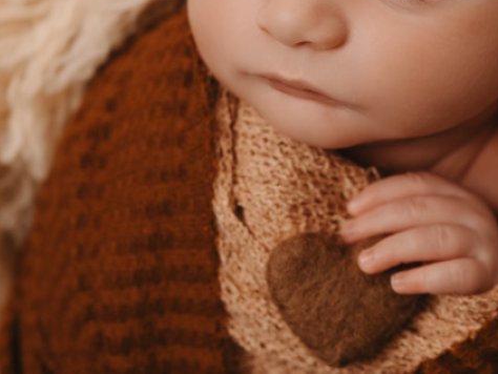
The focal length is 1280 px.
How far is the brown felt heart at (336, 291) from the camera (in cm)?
32.4
